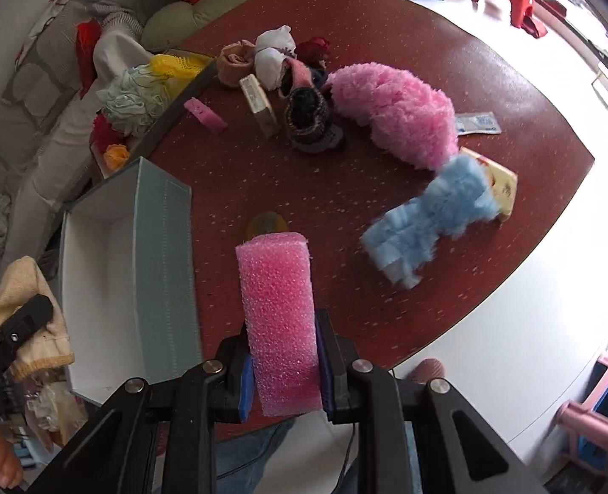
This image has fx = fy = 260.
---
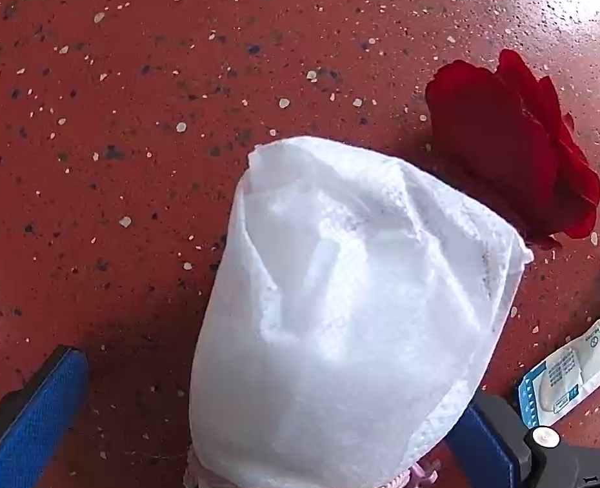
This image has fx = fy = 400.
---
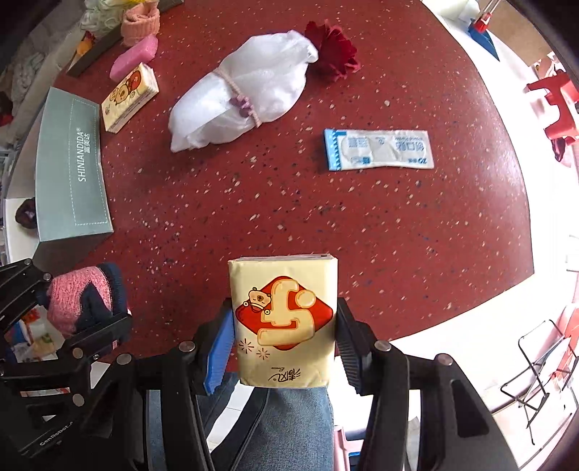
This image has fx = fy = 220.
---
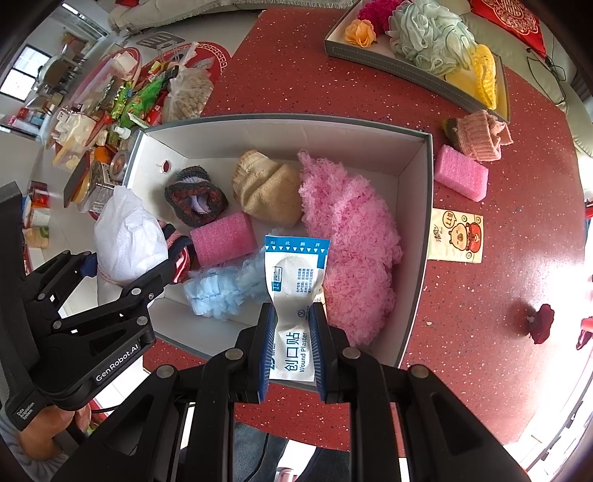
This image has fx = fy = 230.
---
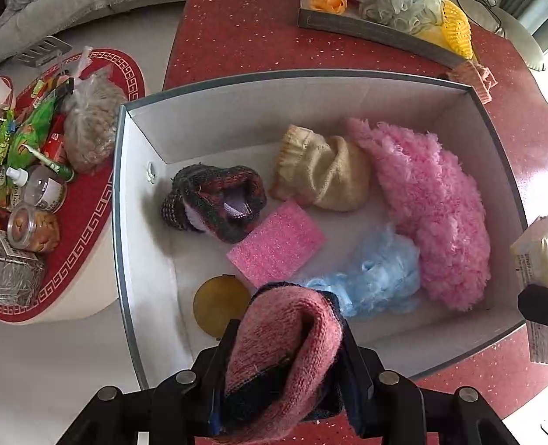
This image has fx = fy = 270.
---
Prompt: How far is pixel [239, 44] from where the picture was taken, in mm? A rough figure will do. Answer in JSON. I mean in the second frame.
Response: {"result_mm": 117}

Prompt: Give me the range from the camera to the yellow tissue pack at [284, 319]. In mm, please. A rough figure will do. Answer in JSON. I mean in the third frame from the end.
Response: {"result_mm": 102}

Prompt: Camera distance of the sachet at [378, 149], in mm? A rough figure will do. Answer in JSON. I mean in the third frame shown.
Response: {"result_mm": 156}

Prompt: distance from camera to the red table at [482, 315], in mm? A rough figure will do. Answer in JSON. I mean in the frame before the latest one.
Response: {"result_mm": 199}

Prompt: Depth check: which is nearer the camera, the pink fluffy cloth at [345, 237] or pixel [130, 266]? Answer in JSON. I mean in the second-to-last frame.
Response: {"result": "pixel [130, 266]"}

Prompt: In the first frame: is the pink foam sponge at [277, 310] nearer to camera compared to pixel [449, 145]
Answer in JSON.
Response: {"result": true}

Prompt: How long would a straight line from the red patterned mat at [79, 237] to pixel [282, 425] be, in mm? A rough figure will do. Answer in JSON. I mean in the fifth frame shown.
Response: {"result_mm": 516}

